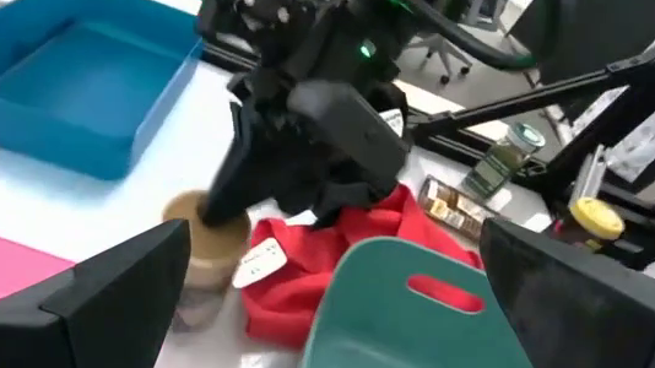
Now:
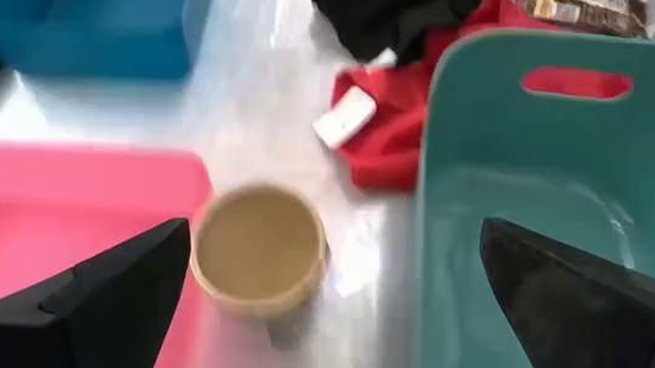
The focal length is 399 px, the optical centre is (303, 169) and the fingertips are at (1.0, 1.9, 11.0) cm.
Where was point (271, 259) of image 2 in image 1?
out of view
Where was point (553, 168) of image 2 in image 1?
[420, 357]
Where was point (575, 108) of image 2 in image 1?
[443, 313]
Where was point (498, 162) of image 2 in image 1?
[376, 342]
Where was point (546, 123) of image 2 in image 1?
[420, 318]
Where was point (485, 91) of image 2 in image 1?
[378, 281]
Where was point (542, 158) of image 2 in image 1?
[413, 346]
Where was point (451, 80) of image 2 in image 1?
[356, 265]
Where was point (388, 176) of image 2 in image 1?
[280, 330]
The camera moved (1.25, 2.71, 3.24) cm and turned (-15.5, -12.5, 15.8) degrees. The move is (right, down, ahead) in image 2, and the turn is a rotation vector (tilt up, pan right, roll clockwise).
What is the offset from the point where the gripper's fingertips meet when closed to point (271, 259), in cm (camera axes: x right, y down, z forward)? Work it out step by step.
Same point in image 1: out of view, so can't triangulate
Estimated depth ≈ 18.1 cm
Right of the camera = (x - centre x) · depth / focal length = (271 - 303) · 18.1 / 399 = -1.5 cm
Down from the camera = (y - centre y) · depth / focal length = (259 - 169) · 18.1 / 399 = 4.1 cm
From the fingertips = (right, down, depth) - fingertips = (-1.5, 4.1, 18.1) - (1.0, 1.9, 11.0) = (-2.5, 2.2, 7.1) cm
Would closing now pinch that exact spot? no
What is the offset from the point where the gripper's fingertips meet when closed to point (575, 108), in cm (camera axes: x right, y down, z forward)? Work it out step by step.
Same point in image 1: (443, 313)
Lens distortion: small
With the camera's turn undone = (443, 313) rotated by (15.5, 12.5, -15.8) degrees = (563, 152)
Disparity in y = 152 - 108 = 44 px
Pixels from centre = 152 - 169 = -17 px
Depth = (focal length · move down - pixels from centre · move ahead) / disparity = (399 · 2.71 - (-17) · 3.24) / 44 = (1081.29 - (-55.08)) / 44 = 1136.37 / 44 = 25.8 cm
Right of the camera ≈ 17.9 cm
Down from the camera ≈ -4.0 cm
From the fingertips = (right, down, depth) - fingertips = (17.9, -4.0, 25.8) - (1.0, 1.9, 11.0) = (16.9, -5.9, 14.8) cm
Would closing now pinch that exact spot? no
